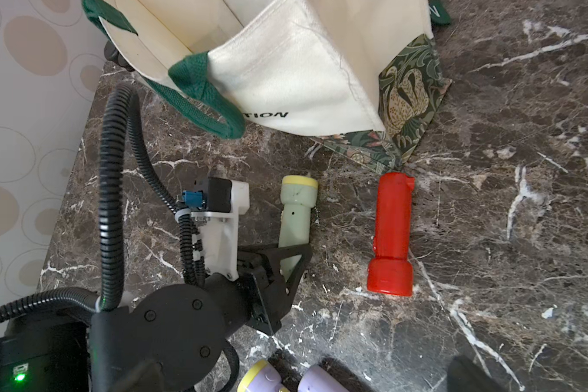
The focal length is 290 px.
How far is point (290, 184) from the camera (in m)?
0.356
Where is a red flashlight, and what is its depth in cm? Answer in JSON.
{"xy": [390, 269], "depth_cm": 28.8}
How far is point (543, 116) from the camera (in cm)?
29.4
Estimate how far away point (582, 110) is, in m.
0.282
